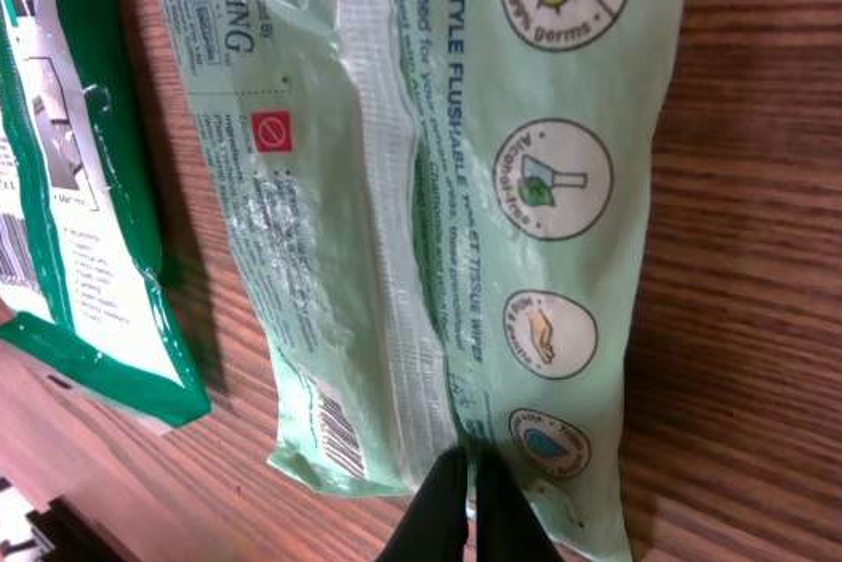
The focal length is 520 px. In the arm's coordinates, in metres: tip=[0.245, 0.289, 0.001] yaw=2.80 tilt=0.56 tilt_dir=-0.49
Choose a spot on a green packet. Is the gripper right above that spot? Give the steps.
Green packet: pixel (58, 202)
Where the gripper would land: (509, 435)
Error right in the picture ≈ -0.165 m
Error up in the picture ≈ 0.032 m
Picture right, in the arm's axes = (cos(yaw), sin(yaw)) = (cos(2.80), sin(2.80)) = (-0.942, 0.335)
Picture up, in the arm's axes = (-sin(yaw), cos(yaw)) = (-0.335, -0.942)
Move = error right × picture right + error up × picture up = -0.165 × (-0.942, 0.335) + 0.032 × (-0.335, -0.942) = (0.145, -0.085) m
Goal = tip + move = (0.245, 0.289) + (0.145, -0.085) = (0.390, 0.204) m
Length of the move = √(0.145² + (-0.085)²) = 0.168 m
Lined up (within 0.02 m)? 0.168 ≥ 0.02, so no
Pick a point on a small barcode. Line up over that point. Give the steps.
Small barcode: pixel (5, 232)
Where the gripper would land: (509, 435)
Error right in the picture ≈ -0.213 m
Error up in the picture ≈ 0.017 m
Picture right, in the arm's axes = (cos(yaw), sin(yaw)) = (cos(2.80), sin(2.80)) = (-0.942, 0.335)
Picture up, in the arm's axes = (-sin(yaw), cos(yaw)) = (-0.335, -0.942)
Move = error right × picture right + error up × picture up = -0.213 × (-0.942, 0.335) + 0.017 × (-0.335, -0.942) = (0.195, -0.087) m
Goal = tip + move = (0.245, 0.289) + (0.195, -0.087) = (0.440, 0.202) m
Length of the move = √(0.195² + (-0.087)²) = 0.214 m
Lined up to begin with (within 0.02 m)? 0.214 ≥ 0.02, so no
